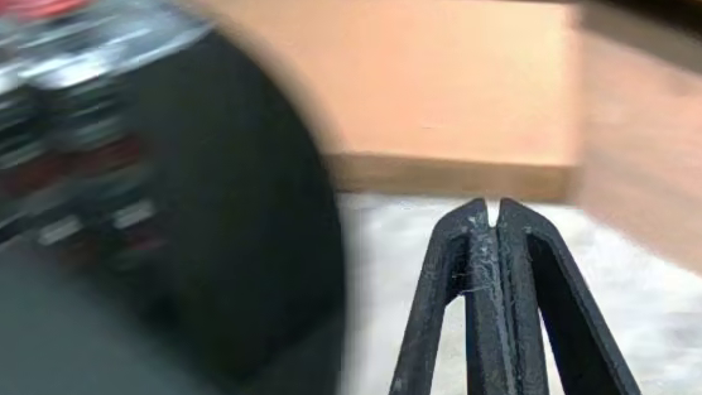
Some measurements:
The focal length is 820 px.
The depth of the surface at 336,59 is 137.3 centimetres.
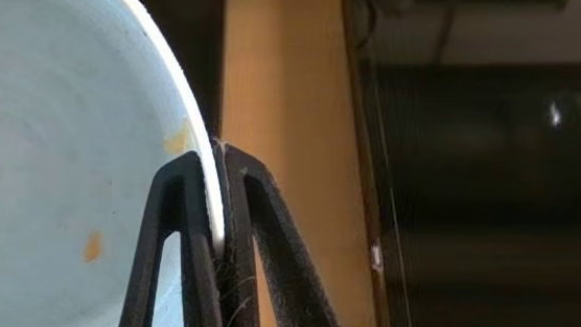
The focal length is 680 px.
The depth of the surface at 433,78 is 87.9 centimetres.
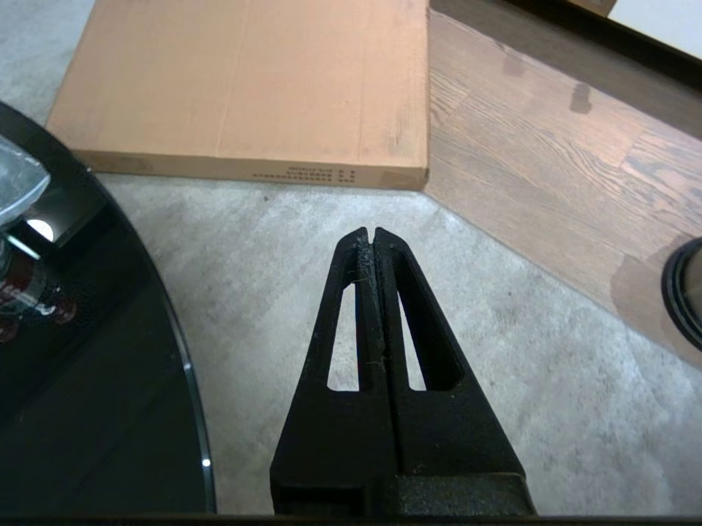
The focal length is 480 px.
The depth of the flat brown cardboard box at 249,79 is 91.0 centimetres.
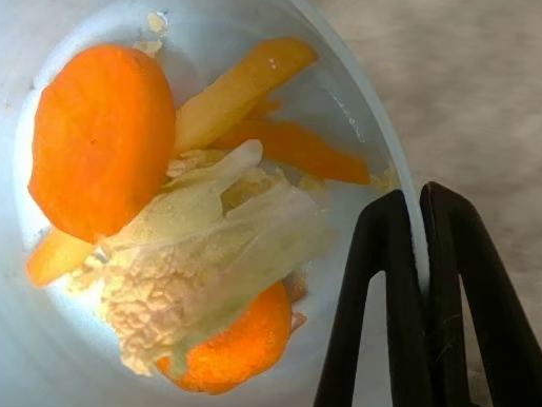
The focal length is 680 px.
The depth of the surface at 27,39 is 15.7 centimetres.
